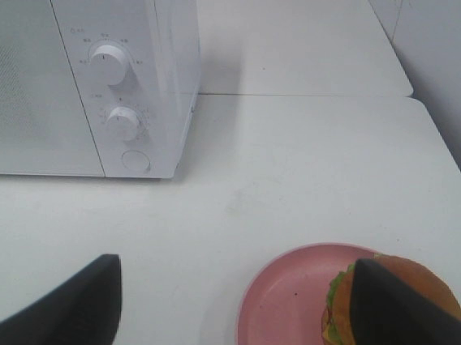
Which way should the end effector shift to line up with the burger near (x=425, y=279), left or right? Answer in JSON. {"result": "right"}
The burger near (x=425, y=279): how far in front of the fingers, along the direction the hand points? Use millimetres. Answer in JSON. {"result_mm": 165}
